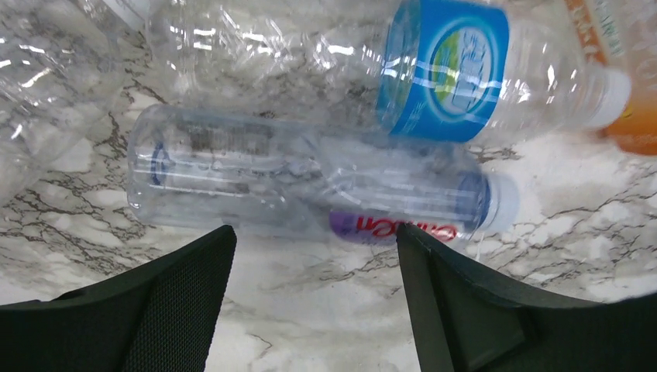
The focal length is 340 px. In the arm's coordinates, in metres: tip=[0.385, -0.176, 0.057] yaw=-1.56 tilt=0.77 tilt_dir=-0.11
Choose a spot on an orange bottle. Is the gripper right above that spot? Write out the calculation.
Orange bottle: pixel (614, 23)
Going straight down, the gripper lands at: (308, 212)
Error right in the picture ≈ 0.146 m
Error up in the picture ≈ 0.097 m
Picture right, in the arm's axes = (cos(yaw), sin(yaw)) = (cos(-1.56), sin(-1.56)) = (0.011, -1.000)
Picture up, in the arm's axes = (-sin(yaw), cos(yaw)) = (1.000, 0.011)
Move = error right × picture right + error up × picture up = 0.146 × (0.011, -1.000) + 0.097 × (1.000, 0.011) = (0.099, -0.145) m
Target = tip + move = (0.385, -0.176) + (0.099, -0.145) = (0.484, -0.321) m
Distance to move = √(0.099² + (-0.145)²) = 0.176 m
Lined up (within 0.02 m)? 0.176 ≥ 0.02, so no
